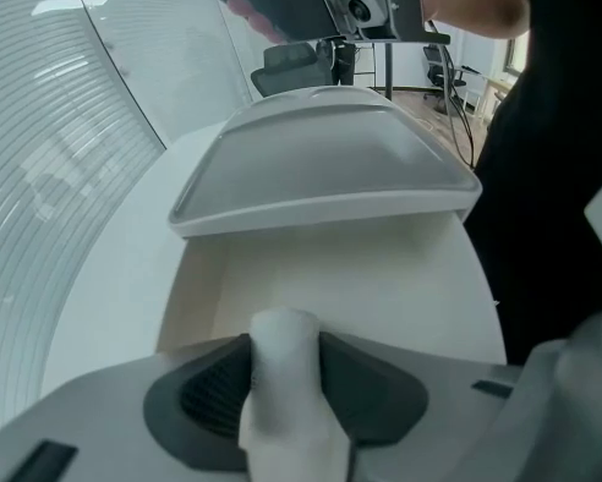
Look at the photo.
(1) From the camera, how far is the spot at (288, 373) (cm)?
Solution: 7.9 cm, roughly.
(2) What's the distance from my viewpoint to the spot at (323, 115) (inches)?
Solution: Around 6.5 in.
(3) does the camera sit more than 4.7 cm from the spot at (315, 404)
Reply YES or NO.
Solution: YES
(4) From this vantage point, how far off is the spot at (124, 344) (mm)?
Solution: 133 mm, roughly.
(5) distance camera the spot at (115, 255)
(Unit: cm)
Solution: 22.0 cm from the camera.
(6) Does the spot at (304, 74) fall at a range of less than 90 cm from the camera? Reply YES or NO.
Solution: YES
